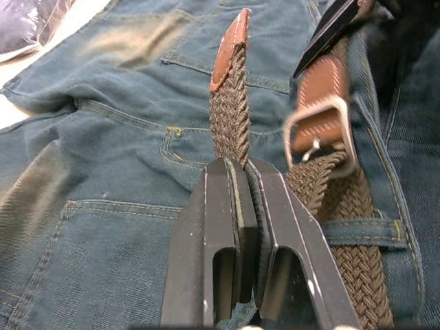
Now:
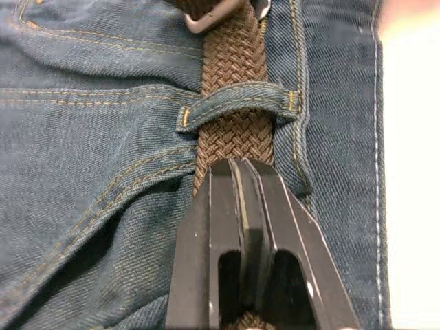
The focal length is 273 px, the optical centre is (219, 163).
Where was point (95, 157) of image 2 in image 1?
hidden
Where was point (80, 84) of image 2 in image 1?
hidden
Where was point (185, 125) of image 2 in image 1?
hidden
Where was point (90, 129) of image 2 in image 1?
hidden
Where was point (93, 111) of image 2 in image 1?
hidden
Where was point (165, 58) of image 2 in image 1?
hidden
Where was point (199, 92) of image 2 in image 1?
hidden
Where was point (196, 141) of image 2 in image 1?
hidden
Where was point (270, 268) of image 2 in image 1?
on the gripper
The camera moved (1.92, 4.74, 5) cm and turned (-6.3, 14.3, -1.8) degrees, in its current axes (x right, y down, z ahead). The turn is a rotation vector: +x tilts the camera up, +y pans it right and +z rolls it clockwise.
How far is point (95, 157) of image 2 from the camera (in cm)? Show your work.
Same point in image 1: hidden, so can't triangulate
Depth: about 11.0 cm
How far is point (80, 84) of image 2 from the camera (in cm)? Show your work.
Same point in image 1: hidden, so can't triangulate
Depth: about 13.3 cm
